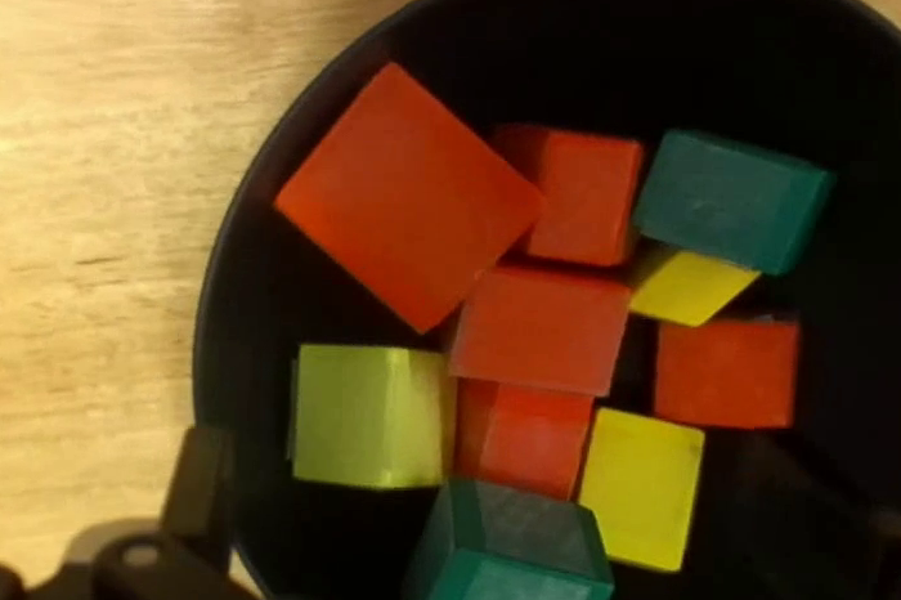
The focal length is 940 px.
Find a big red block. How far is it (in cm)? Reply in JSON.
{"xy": [409, 198], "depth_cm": 20.6}
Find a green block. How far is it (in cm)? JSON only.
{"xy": [729, 198], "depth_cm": 20.7}
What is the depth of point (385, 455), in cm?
22.4
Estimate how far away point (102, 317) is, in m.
0.260
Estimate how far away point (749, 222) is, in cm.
20.7
